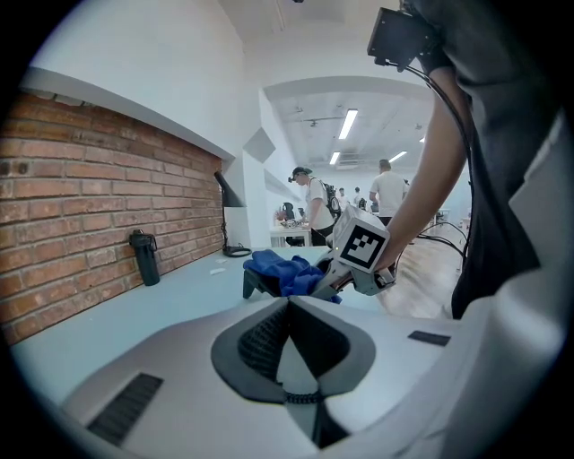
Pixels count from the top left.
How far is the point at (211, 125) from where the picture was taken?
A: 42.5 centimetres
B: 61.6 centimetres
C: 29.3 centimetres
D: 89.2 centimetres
B
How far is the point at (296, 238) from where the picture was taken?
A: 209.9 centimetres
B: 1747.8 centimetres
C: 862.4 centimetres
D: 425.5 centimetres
A
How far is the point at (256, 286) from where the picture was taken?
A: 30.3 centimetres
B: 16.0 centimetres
A
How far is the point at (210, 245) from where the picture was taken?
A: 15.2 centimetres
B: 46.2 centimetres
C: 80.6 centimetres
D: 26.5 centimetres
C
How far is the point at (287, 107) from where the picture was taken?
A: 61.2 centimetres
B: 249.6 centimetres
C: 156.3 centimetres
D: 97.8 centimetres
B
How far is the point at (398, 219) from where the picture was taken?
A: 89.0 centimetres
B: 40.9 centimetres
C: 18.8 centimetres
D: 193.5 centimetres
C
